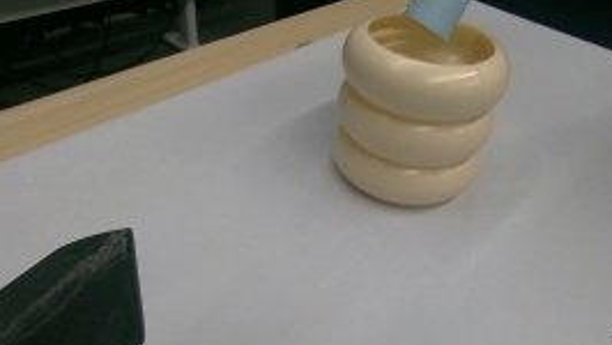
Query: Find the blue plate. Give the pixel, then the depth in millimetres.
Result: blue plate not found
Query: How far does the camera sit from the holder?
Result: 289 mm
